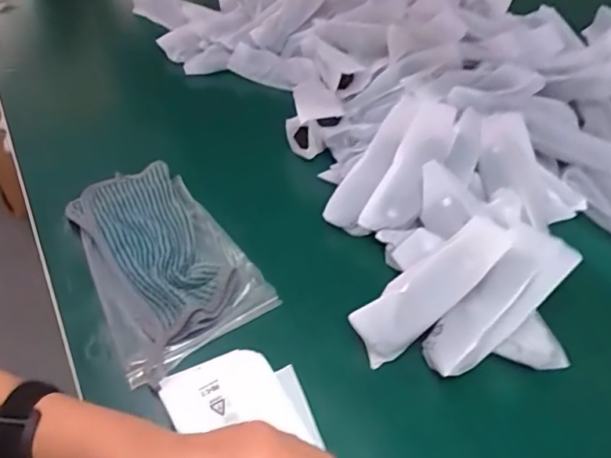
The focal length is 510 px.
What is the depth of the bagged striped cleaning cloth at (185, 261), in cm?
50.4
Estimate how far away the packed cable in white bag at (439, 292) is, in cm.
42.8
